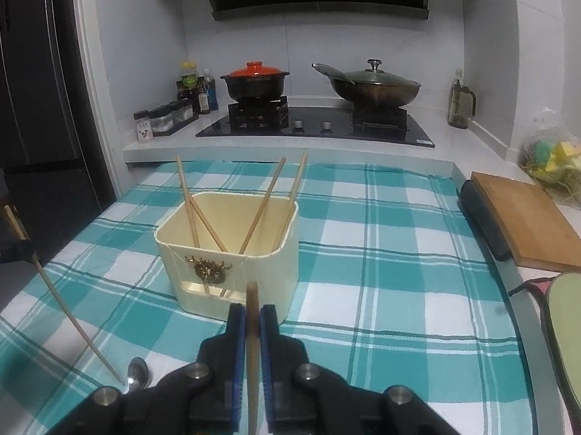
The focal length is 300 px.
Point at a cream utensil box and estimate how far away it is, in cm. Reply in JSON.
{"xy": [189, 266], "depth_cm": 34.4}
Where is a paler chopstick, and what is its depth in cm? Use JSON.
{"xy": [294, 190], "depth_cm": 38.0}
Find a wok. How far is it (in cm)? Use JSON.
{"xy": [372, 87], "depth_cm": 75.6}
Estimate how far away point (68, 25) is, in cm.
63.2
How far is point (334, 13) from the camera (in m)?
0.943
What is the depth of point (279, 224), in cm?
41.0
